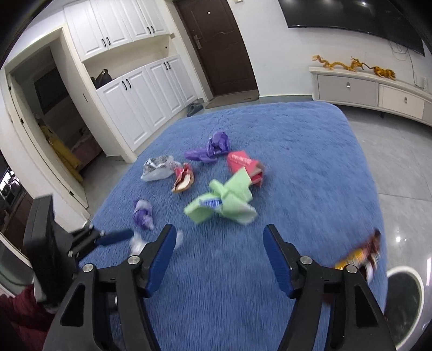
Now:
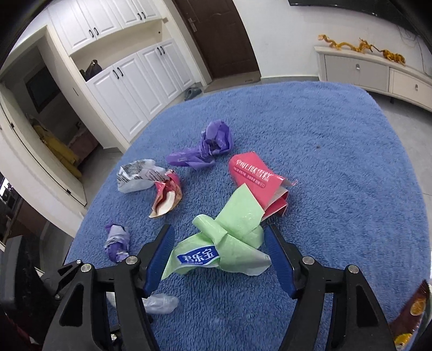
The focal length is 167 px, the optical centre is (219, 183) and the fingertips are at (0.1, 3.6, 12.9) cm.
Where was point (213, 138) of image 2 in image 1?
[216, 142]
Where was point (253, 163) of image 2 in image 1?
[241, 156]
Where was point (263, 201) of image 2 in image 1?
[249, 174]
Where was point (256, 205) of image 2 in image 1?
[247, 176]
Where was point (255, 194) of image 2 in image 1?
[247, 170]
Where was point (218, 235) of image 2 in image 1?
[223, 191]
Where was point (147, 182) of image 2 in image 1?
[166, 172]
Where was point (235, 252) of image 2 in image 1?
[232, 203]
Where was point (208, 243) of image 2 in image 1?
[217, 196]
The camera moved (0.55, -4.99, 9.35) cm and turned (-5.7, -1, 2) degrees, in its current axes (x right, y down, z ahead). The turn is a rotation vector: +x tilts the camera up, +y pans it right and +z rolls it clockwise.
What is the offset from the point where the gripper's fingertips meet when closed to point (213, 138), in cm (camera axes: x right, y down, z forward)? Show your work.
Match in image 1: (216, 142)
Lens distortion: small
Corrected for the turn = (216, 142) rotated by (5.7, 1, -2) degrees = (217, 124)
Parallax in y = 124 - 138 = -14 px
Pixels from centre = 124 - 183 = -59 px
Depth = (focal length * move down - pixels from centre * move ahead) / parallax = (167 * (-4.99) - (-59) * 9.35) / (-14) = (-833.33 - (-551.65)) / (-14) = -281.68 / (-14) = 20.1 cm
Right of the camera ≈ -0.8 cm
Down from the camera ≈ -5.6 cm
From the fingertips = (right, down, depth) - fingertips = (-0.8, -5.6, 20.1) - (0.1, 3.6, 12.9) = (-0.9, -9.2, 7.2) cm
Is that point where the fingertips would close? no
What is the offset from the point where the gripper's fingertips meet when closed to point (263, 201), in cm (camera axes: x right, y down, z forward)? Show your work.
Match in image 1: (249, 174)
Lens distortion: small
Corrected for the turn = (249, 174) rotated by (5.7, 1, -2) degrees = (252, 156)
Parallax in y = 156 - 201 = -45 px
Pixels from centre = 156 - 183 = -27 px
Depth = (focal length * move down - pixels from centre * move ahead) / parallax = (167 * (-4.99) - (-27) * 9.35) / (-45) = (-833.33 - (-252.45)) / (-45) = -580.88 / (-45) = 12.9 cm
Right of the camera = (x - centre x) * depth / focal length = (263 - 219) * 12.9 / 167 = 3.4 cm
Down from the camera = (y - centre y) * depth / focal length = (201 - 183) * 12.9 / 167 = 1.4 cm
From the fingertips = (right, down, depth) - fingertips = (3.4, 1.4, 12.9) - (0.1, 3.6, 12.9) = (3.3, -2.2, 0.0) cm
Is that point where the fingertips would close? no
